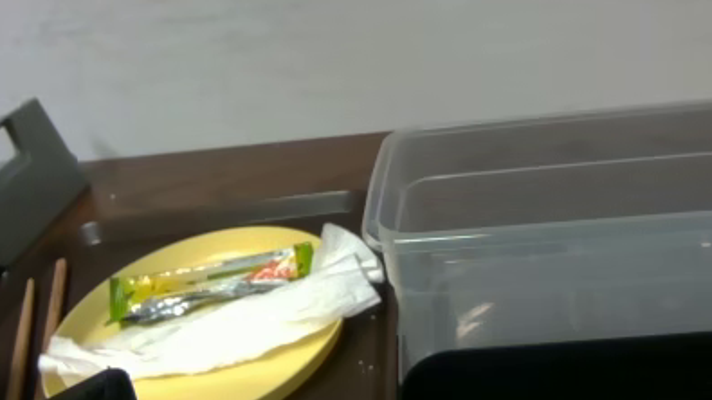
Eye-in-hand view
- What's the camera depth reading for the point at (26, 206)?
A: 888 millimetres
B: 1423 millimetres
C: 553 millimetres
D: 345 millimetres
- C
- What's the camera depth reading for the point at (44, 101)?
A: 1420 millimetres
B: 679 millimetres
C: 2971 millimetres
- B
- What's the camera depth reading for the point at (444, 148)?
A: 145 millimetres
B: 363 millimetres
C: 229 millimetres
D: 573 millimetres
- B
